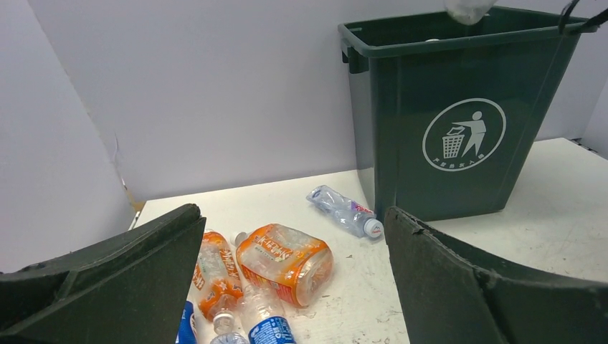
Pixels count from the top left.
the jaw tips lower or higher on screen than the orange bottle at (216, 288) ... higher
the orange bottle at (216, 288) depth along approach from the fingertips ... 8.2 centimetres
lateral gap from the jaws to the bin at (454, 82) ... right by 21.6 centimetres
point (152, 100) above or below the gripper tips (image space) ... above
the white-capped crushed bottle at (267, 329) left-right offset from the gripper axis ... left by 4.0 centimetres
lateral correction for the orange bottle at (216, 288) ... left by 12.7 centimetres
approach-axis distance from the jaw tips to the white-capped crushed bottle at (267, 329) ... 1.6 centimetres
